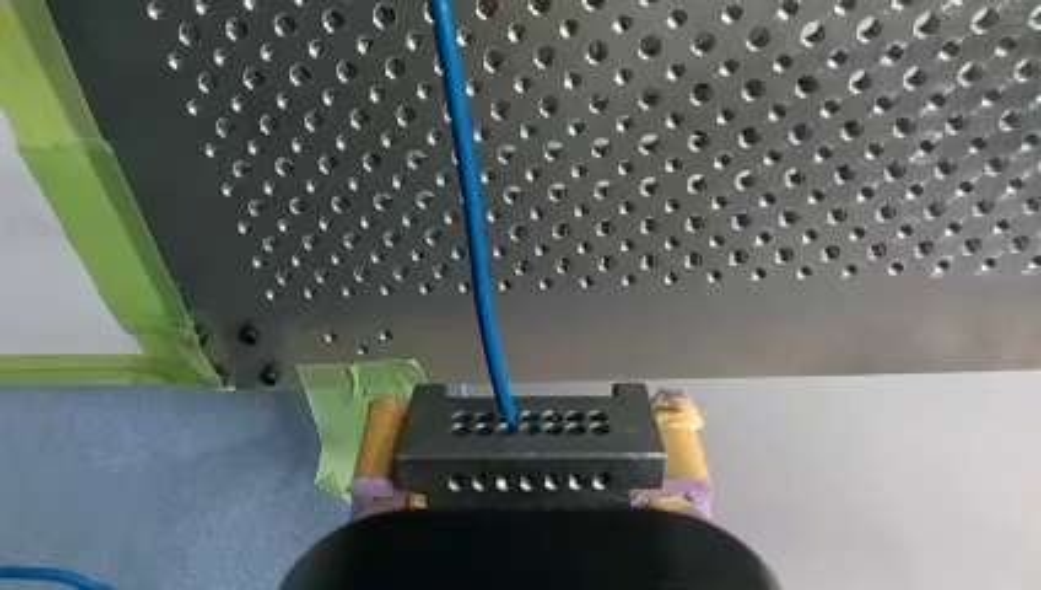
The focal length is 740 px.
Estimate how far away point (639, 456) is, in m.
0.11
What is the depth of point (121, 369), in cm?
41.7
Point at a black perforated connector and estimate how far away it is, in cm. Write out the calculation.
Position in the image: (578, 470)
Endpoints: (396, 446), (661, 446)
Size in pixels = 661 - 396 = 265 px
Real size ≈ 3.9 cm
Depth = focal length · real size / size in pixels = 740 · 3.9 / 265 = 10.9 cm
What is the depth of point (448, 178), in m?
0.33
